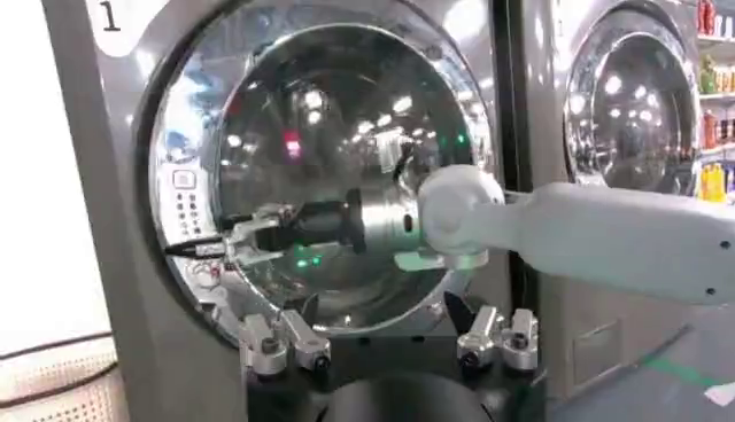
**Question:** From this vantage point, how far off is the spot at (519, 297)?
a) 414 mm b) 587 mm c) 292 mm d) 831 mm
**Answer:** d)

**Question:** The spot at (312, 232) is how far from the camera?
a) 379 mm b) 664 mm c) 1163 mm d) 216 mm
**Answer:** a)

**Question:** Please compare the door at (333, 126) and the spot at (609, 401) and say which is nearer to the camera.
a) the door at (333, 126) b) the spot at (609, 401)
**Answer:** a)

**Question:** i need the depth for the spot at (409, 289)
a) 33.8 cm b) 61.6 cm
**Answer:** b)

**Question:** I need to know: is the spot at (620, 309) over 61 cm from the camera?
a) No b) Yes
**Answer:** b)

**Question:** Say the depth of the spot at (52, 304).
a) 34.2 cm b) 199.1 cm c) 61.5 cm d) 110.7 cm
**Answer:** d)

